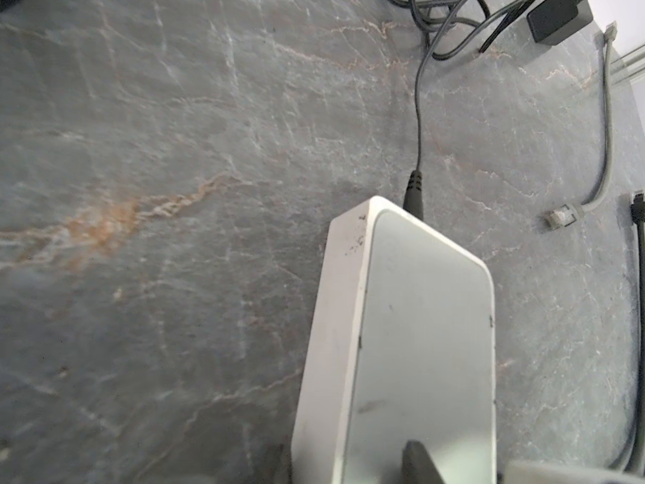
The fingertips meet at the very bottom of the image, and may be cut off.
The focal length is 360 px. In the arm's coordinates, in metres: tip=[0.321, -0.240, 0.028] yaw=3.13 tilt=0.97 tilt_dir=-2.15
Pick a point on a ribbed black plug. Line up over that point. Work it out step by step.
Ribbed black plug: at (414, 193)
Going straight down, the gripper lands at: (335, 471)
Error right in the image: about 0.045 m
Error up in the image: about 0.091 m
Image right, in the arm's axes = (cos(yaw), sin(yaw)) = (cos(3.13), sin(3.13)) = (-1.000, 0.012)
Image up, in the arm's axes = (-sin(yaw), cos(yaw)) = (-0.012, -1.000)
Move = error right * image right + error up * image up = 0.045 * (-1.000, 0.012) + 0.091 * (-0.012, -1.000) = (-0.046, -0.090) m
Goal = tip + move = (0.321, -0.240) + (-0.046, -0.090) = (0.275, -0.330) m
Distance to move = sqrt((-0.046)^2 + (-0.090)^2) = 0.101 m
Lined up to begin with (within 0.02 m)? 0.101 >= 0.02, so no
